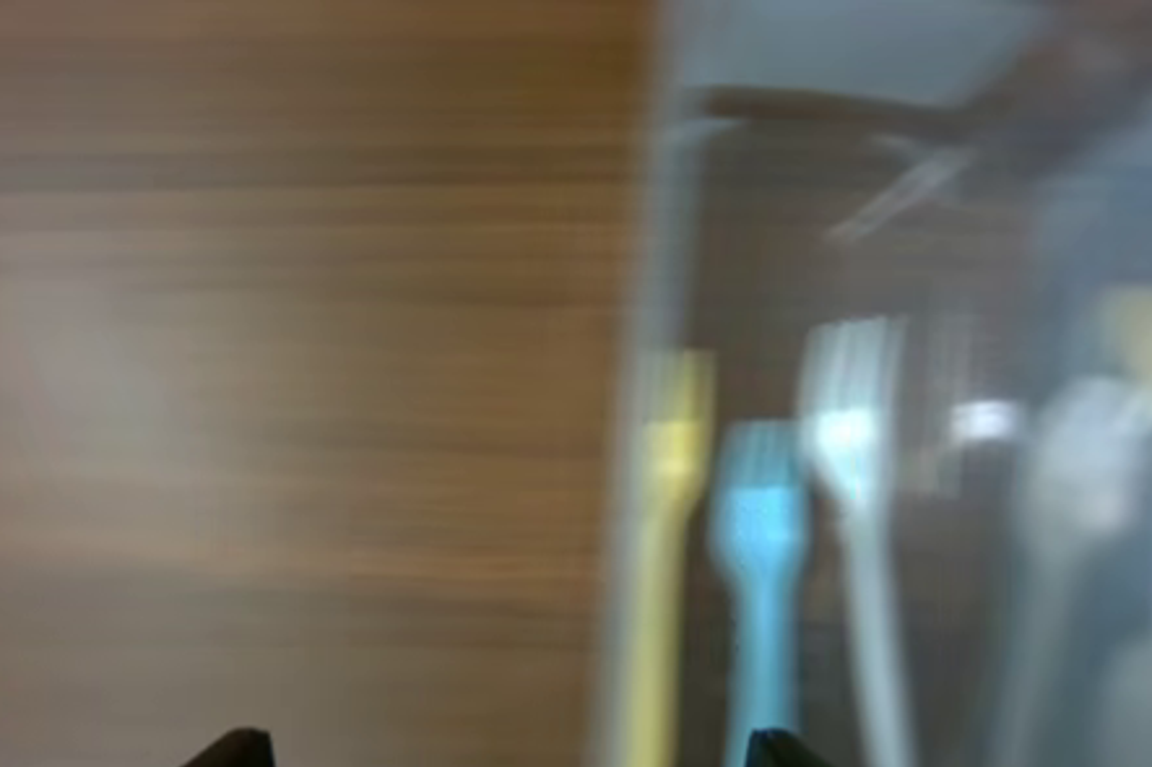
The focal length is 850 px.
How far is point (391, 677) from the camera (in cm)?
29.2
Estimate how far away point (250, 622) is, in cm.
29.2
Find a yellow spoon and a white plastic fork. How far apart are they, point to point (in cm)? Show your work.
Yellow spoon: at (677, 432), depth ≈ 29.4 cm
White plastic fork: at (849, 367), depth ≈ 29.5 cm
Difference across the image ≈ 6.4 cm
Depth difference = 29.5 - 29.4 = 0.1 cm
Straight-line distance = sqrt(difference across the image^2 + depth difference^2) = sqrt(6.4^2 + 0.1^2) = 6.4 cm
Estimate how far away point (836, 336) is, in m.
0.295
